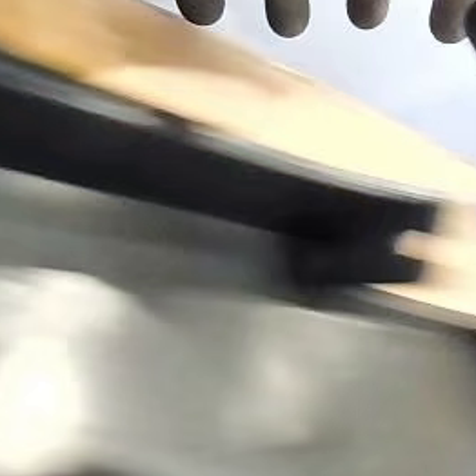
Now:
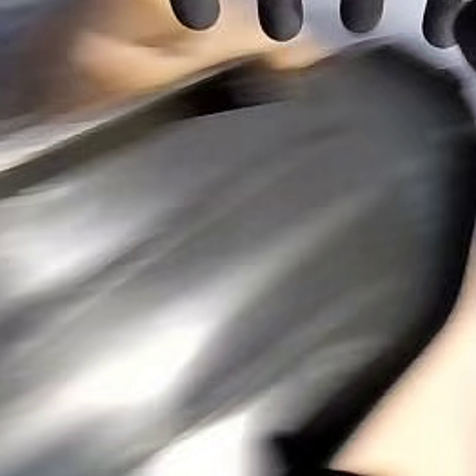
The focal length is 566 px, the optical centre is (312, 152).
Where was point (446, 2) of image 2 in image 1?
on the gripper
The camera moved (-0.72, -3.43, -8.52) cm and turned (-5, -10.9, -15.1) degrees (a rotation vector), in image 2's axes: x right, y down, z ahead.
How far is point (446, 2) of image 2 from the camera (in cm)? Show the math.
Same point in image 1: it moves with the camera, so can't triangulate
Depth ≈ 16.0 cm
